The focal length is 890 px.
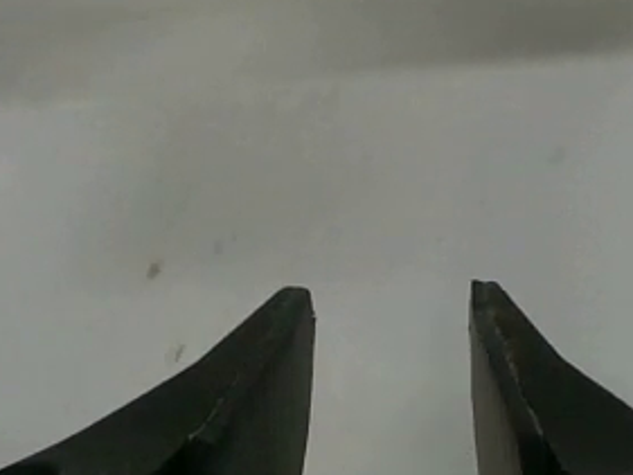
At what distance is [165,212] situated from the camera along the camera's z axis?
28.0 cm

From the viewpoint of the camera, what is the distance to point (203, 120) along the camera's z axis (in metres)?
0.276

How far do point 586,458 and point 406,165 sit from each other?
0.168 m

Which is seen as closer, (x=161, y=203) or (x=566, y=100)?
(x=566, y=100)

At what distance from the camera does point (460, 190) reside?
0.231 meters

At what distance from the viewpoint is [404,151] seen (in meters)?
0.240

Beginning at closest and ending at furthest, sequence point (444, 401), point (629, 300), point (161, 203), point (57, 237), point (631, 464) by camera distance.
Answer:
point (631, 464)
point (629, 300)
point (444, 401)
point (161, 203)
point (57, 237)

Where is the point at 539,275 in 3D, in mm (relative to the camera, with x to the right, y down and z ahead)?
(56, 10, 218)

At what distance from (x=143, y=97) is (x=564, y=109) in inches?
5.41

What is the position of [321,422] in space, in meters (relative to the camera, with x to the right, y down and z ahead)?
(0.002, 0.050, 0.246)

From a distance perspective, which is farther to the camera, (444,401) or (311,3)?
(311,3)

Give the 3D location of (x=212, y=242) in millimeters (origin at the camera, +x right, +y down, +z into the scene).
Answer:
(-30, 1, 270)

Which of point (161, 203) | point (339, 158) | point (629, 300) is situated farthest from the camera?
point (161, 203)

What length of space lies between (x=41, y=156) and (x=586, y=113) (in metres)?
0.185

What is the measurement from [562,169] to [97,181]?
15.2 centimetres

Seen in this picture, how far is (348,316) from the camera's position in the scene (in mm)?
245

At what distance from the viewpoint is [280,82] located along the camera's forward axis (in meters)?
0.263

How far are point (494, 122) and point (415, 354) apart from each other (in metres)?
0.064

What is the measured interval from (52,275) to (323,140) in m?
0.107

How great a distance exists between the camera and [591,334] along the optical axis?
21.0 cm

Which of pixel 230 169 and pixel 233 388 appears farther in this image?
pixel 230 169

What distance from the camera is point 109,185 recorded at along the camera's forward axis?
293 millimetres

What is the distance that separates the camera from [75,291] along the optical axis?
0.296 m
